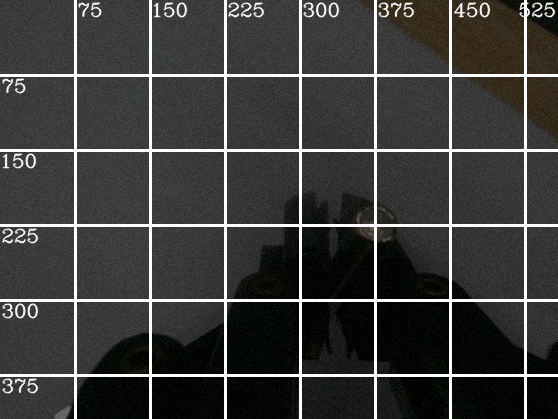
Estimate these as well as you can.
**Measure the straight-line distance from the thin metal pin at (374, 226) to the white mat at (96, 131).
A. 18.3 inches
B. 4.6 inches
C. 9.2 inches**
B

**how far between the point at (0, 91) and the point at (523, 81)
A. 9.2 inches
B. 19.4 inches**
A

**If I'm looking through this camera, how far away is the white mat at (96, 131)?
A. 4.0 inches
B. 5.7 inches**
B

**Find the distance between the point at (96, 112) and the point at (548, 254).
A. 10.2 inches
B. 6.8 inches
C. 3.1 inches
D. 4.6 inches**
B

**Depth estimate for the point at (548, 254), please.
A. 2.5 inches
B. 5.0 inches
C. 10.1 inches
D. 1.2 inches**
B

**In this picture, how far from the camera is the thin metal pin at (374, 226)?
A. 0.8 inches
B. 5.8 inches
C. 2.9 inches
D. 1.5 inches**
C

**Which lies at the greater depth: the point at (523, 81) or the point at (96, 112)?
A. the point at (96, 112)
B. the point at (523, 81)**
B

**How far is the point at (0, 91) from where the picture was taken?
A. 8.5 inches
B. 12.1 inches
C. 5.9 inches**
C

